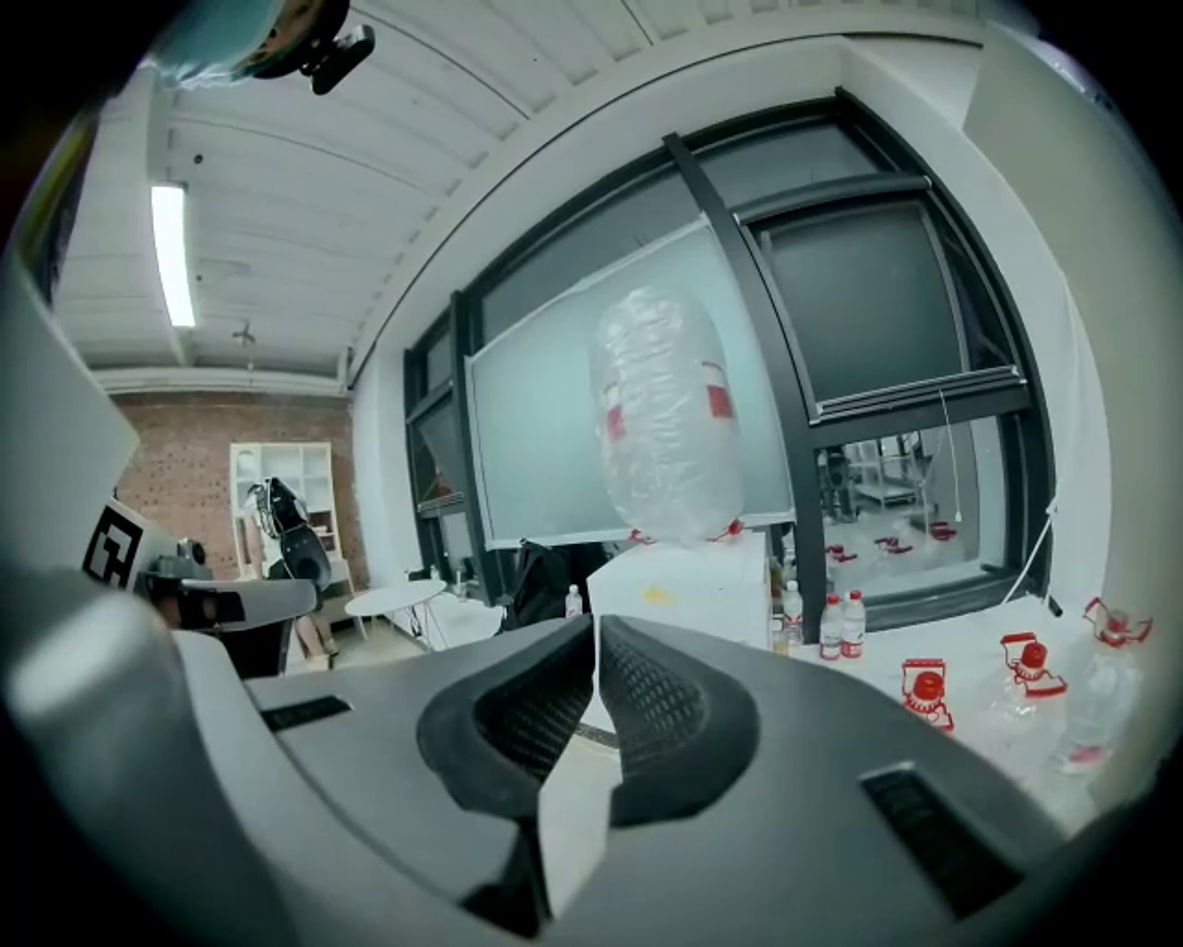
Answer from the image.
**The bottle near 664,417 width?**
roughly 257 millimetres

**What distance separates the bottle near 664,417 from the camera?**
roughly 465 millimetres

